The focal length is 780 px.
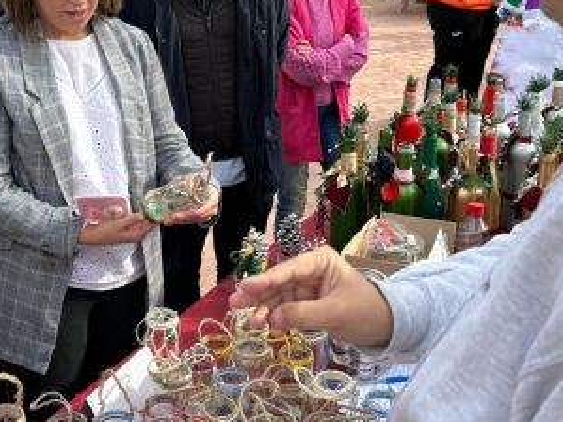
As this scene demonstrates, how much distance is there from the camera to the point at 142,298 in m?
2.51

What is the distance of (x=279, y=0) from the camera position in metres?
3.47

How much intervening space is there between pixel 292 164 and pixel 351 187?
1.79m

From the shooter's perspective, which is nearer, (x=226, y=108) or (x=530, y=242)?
(x=530, y=242)

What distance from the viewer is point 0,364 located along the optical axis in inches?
96.2

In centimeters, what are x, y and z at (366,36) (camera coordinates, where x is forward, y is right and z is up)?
(451, 48, 100)

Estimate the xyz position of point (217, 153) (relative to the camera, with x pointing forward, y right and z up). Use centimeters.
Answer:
(339, -28, 25)

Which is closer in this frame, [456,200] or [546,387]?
[546,387]

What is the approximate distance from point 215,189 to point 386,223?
1.75 feet

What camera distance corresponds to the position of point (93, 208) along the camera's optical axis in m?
2.17

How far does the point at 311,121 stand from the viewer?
14.3ft

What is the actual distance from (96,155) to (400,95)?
6.77 metres

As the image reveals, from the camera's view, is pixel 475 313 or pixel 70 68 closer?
pixel 475 313

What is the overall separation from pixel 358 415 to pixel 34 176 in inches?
47.6

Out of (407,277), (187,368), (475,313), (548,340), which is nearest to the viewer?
(548,340)

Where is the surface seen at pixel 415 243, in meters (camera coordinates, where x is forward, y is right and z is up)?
(2.13, 0.35, -0.08)

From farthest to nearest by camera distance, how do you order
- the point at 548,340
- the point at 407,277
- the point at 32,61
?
the point at 32,61
the point at 407,277
the point at 548,340

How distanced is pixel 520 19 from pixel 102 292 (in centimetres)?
363

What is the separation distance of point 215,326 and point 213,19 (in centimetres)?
158

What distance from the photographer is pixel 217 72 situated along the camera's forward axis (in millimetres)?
3292

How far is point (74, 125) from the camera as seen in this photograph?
2248 mm

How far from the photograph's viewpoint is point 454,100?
321 centimetres

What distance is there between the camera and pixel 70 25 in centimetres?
222
